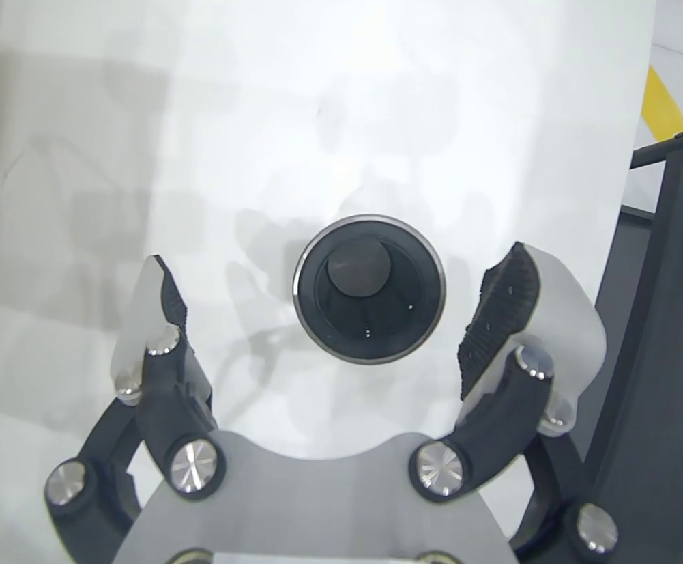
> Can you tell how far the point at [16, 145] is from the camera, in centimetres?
35.5 cm.
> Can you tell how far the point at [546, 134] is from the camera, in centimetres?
36.2 cm.
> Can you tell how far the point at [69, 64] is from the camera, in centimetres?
33.9 cm.
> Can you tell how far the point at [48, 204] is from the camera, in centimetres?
37.5 cm.
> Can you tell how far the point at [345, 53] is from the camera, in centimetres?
34.1 cm.
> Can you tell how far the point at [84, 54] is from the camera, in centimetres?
33.7 cm.
